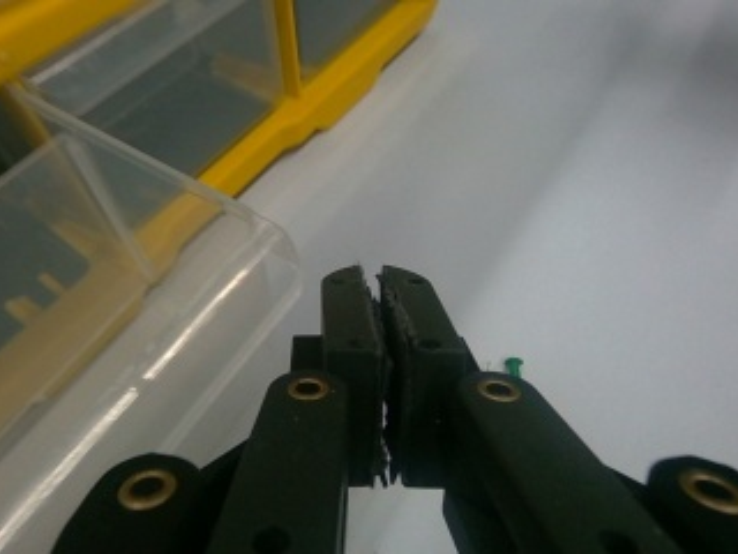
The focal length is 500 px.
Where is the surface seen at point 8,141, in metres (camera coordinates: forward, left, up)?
(0.144, 0.111, 0.041)

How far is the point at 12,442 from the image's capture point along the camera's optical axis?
0.176 m

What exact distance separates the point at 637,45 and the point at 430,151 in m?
0.167

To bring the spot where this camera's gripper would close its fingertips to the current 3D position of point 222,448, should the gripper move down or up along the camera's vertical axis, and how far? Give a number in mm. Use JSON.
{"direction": "down", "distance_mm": 57}

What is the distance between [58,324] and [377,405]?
0.464 ft

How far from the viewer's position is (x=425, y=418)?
3.09 inches

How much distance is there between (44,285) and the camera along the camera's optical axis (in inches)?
5.88

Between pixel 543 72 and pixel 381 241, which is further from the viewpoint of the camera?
pixel 543 72

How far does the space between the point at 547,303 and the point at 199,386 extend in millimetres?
166

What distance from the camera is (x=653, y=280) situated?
0.751ft

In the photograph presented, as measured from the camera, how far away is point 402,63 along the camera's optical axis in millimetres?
320

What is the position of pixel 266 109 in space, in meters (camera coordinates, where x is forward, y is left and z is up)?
(0.248, 0.052, 0.084)

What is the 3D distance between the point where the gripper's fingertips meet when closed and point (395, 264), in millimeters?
120

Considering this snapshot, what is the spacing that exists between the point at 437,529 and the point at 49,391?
15.3 centimetres

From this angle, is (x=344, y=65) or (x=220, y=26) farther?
(x=344, y=65)

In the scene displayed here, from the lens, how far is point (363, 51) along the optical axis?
28.6cm

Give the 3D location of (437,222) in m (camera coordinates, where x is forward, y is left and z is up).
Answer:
(0.246, -0.032, 0.026)

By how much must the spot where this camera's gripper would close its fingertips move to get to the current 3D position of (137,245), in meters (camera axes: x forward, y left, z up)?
(0.065, 0.086, 0.019)

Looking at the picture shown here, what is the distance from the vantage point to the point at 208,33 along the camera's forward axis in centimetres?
19.4

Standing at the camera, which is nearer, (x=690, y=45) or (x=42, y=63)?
(x=42, y=63)

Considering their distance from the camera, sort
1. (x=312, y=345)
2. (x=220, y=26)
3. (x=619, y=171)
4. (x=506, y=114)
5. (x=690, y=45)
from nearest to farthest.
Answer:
(x=312, y=345), (x=220, y=26), (x=619, y=171), (x=506, y=114), (x=690, y=45)

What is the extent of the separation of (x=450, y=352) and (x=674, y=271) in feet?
0.651

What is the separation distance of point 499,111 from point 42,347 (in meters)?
0.256

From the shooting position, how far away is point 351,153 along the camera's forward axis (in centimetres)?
27.3

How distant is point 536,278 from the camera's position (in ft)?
0.750

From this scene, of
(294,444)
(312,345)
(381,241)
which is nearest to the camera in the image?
(294,444)

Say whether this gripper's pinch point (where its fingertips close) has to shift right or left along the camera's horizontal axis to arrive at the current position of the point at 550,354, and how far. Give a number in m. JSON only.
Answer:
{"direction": "right", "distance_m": 0.072}
